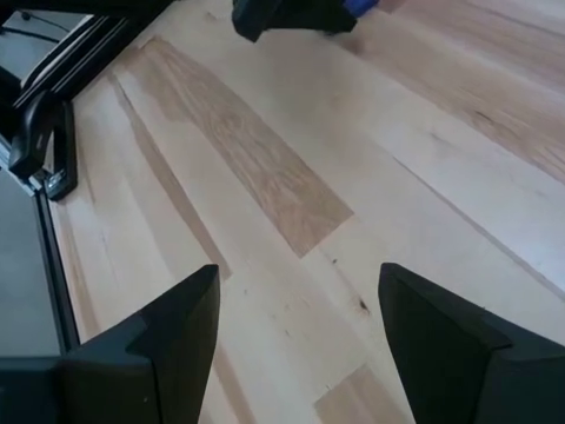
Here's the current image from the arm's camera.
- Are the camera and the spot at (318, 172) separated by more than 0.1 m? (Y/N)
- Y.
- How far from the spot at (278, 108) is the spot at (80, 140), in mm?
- 265 mm.
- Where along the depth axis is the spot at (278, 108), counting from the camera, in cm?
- 31.7 cm.
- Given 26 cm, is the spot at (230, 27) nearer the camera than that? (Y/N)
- N.
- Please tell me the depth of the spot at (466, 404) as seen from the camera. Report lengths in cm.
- 6.7 cm.
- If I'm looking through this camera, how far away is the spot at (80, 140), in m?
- 0.436 m.
